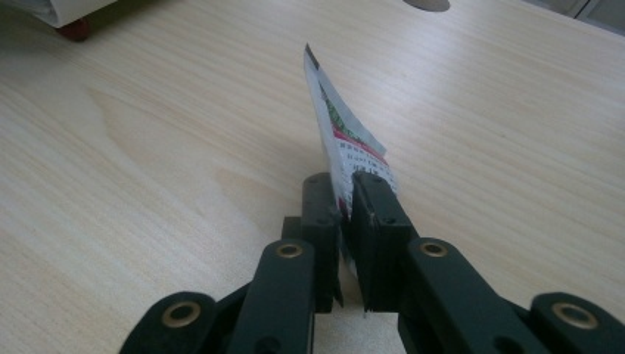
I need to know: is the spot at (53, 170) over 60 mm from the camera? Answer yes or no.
Yes
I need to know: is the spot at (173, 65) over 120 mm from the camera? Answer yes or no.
Yes
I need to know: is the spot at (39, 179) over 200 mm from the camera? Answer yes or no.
No
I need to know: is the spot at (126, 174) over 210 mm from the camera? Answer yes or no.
No
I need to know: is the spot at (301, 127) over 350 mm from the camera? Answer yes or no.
No
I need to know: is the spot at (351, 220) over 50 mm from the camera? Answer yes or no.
Yes
